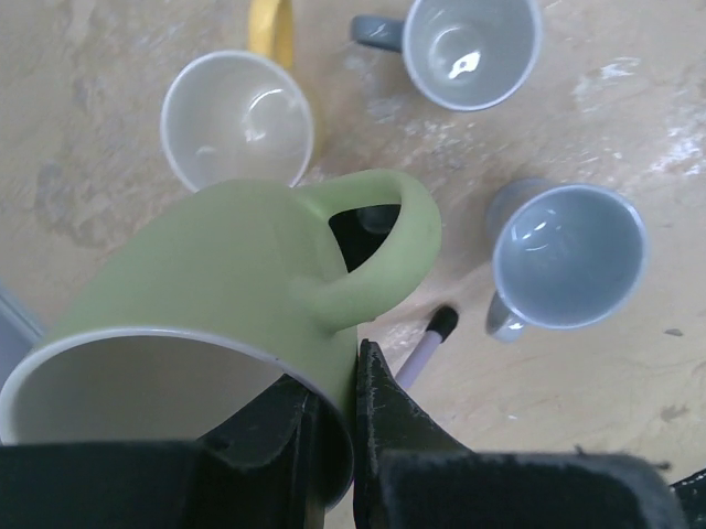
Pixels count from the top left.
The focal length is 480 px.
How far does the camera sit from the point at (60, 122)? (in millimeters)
361 mm

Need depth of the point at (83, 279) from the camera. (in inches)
15.8 in

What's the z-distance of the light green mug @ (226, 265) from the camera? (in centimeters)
10.9 cm

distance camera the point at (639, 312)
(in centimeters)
36.5 cm

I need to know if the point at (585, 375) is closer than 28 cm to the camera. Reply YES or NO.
NO

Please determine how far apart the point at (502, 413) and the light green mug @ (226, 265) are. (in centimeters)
36.1 cm

